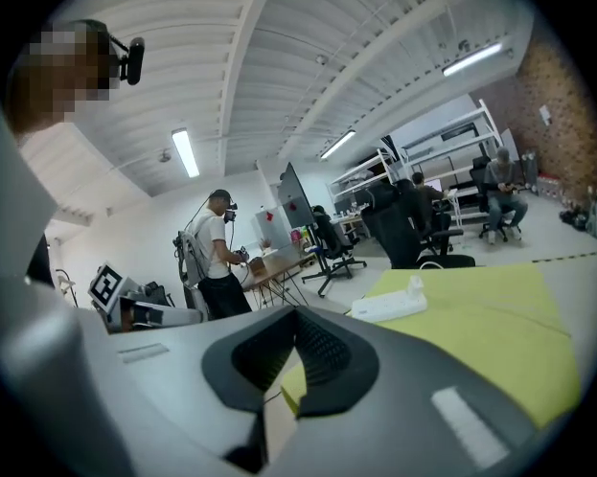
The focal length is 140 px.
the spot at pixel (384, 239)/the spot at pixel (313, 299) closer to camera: the spot at pixel (384, 239)
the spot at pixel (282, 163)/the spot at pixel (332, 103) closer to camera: the spot at pixel (332, 103)
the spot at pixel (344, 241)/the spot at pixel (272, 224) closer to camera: the spot at pixel (344, 241)
